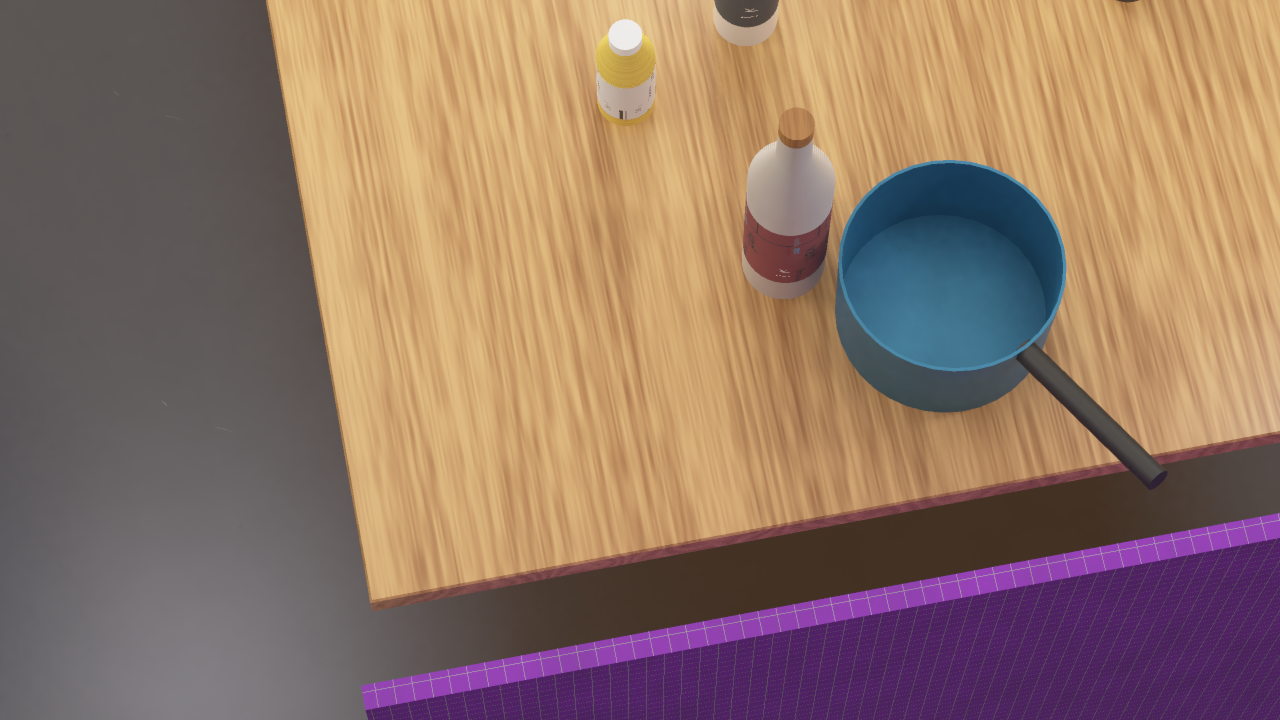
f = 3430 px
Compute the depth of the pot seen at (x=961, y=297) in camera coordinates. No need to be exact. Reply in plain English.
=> The pot seen at (x=961, y=297) has a depth from the camera of 3.1 m.
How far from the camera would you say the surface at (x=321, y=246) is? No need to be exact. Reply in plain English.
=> In camera coordinates, the surface at (x=321, y=246) has a depth of 3.1 m.
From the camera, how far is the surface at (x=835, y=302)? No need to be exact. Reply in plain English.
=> The surface at (x=835, y=302) sits 3.1 m from the camera.
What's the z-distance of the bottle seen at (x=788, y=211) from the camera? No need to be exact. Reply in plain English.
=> The bottle seen at (x=788, y=211) is at a depth of 2.9 m.
